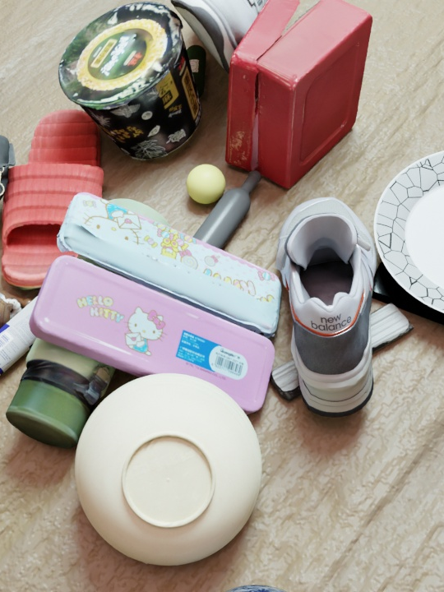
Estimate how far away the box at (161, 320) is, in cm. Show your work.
Edges: (49, 268), (274, 355)
Actual size across the view ≈ 21.0 cm
Size in pixels = √((274 - 49)² + (355 - 268)²) = 241 px
Focal length ≈ 750 px
Distance = focal length · actual size / size in pixels = 750 · 21.0 / 241 = 65.4 cm
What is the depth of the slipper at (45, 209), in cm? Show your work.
Edges: (96, 125), (3, 277)
Actual size across the view ≈ 18.5 cm
Size in pixels = √((96 - 3)² + (277 - 125)²) = 178 px
Distance = focal length · actual size / size in pixels = 750 · 18.5 / 178 = 77.9 cm
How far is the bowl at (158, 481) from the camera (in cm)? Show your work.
Edges: (168, 374), (168, 565)
Actual size across the view ≈ 14.5 cm
Size in pixels = 565 - 374 = 191 px
Distance = focal length · actual size / size in pixels = 750 · 14.5 / 191 = 56.9 cm
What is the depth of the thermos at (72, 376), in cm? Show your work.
Edges: (149, 205), (33, 439)
Actual size across the view ≈ 23.5 cm
Size in pixels = √((149 - 33)² + (439 - 205)²) = 261 px
Distance = focal length · actual size / size in pixels = 750 · 23.5 / 261 = 67.5 cm
